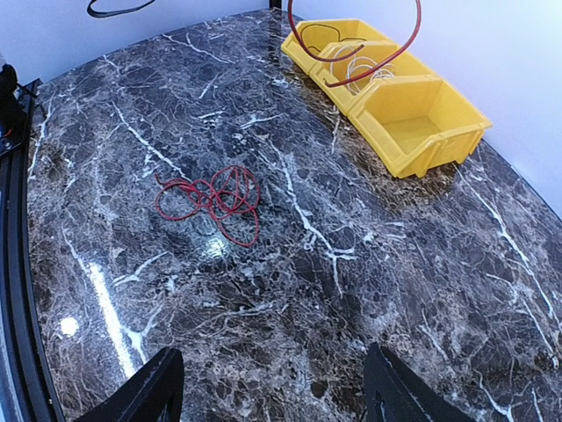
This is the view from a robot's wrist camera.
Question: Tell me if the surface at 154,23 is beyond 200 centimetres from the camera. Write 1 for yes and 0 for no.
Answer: 0

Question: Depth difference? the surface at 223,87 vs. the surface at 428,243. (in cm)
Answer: 16.9 centimetres.

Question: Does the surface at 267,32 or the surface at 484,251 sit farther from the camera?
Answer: The surface at 267,32.

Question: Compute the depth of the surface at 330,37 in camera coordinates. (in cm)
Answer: 53.2 centimetres.

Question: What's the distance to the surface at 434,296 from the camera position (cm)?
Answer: 28.1 centimetres.

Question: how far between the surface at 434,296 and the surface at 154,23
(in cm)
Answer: 85.2 centimetres.

